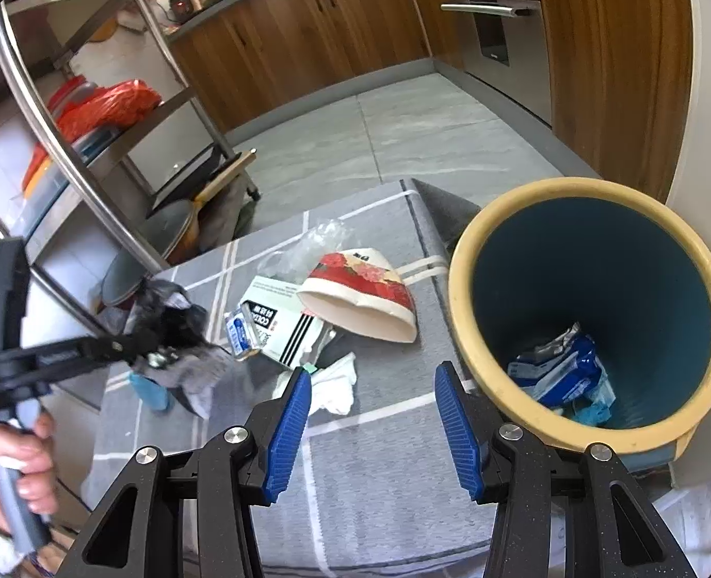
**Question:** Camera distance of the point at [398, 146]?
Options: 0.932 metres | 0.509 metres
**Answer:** 0.932 metres

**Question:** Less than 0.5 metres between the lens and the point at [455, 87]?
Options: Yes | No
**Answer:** No

